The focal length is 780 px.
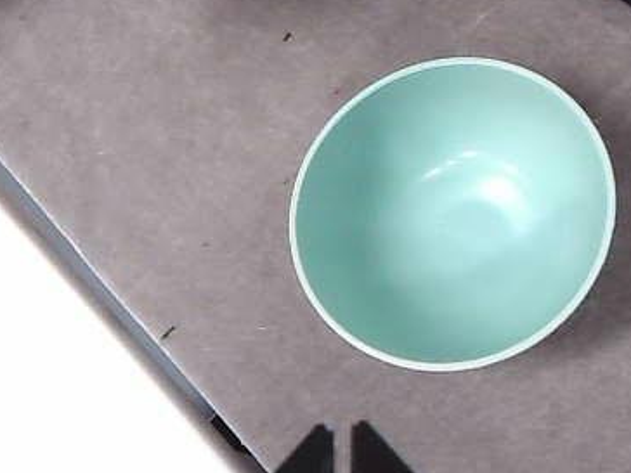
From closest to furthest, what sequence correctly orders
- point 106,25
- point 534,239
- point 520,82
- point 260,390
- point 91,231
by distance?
point 520,82
point 534,239
point 260,390
point 91,231
point 106,25

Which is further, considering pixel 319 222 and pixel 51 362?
pixel 51 362

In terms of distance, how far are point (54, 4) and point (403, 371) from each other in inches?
11.66

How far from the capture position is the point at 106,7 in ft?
1.459

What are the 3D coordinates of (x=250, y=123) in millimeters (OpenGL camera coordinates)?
(-32, 56, -391)

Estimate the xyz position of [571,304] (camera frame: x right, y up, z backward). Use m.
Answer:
(0.088, -0.023, -0.266)

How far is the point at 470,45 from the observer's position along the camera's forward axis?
36.2 cm

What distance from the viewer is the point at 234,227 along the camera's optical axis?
0.378m

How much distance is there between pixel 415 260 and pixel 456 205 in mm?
30

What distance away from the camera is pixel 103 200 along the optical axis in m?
0.409

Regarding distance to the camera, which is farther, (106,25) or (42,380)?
(106,25)

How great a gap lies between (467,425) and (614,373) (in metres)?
0.061

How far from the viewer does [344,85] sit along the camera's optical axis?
0.379 m

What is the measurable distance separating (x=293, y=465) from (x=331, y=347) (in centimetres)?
24.1

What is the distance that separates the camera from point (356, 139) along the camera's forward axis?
1.065 ft

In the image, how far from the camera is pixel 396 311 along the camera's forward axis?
32.0 centimetres

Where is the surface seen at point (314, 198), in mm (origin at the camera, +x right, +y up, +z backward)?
(0, 16, -321)

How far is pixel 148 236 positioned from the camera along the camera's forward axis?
39.3 cm

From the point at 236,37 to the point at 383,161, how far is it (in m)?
0.123

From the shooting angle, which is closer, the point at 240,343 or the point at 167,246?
the point at 240,343

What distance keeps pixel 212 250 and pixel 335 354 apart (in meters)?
0.082

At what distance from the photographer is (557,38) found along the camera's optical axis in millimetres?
347

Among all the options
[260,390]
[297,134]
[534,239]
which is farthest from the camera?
[297,134]
